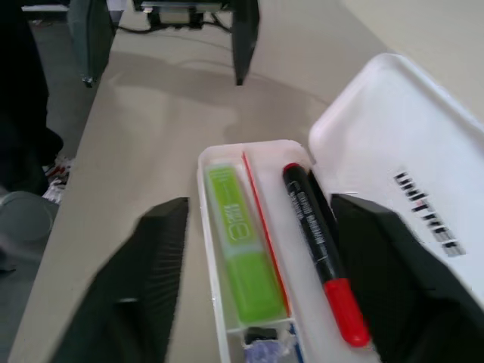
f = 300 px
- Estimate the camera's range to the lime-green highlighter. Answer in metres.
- Roughly 0.166 meters
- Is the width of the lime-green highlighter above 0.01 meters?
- Yes
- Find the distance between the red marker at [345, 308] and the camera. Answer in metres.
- Roughly 0.164 meters
